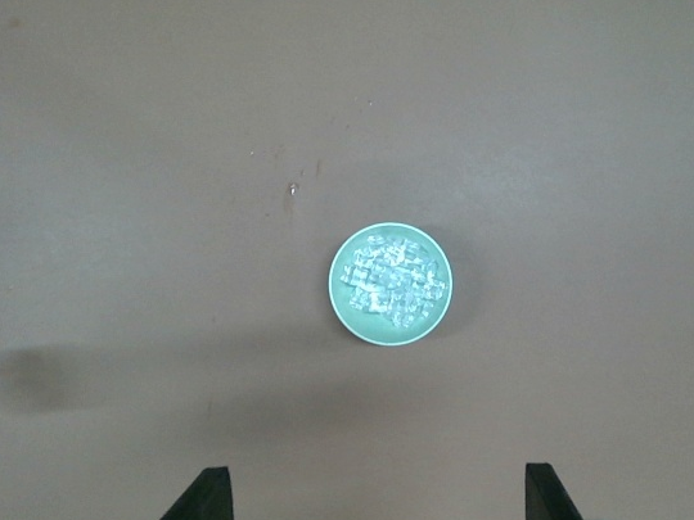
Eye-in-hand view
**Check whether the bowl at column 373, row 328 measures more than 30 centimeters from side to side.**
no

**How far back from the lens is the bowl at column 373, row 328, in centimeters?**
57.5

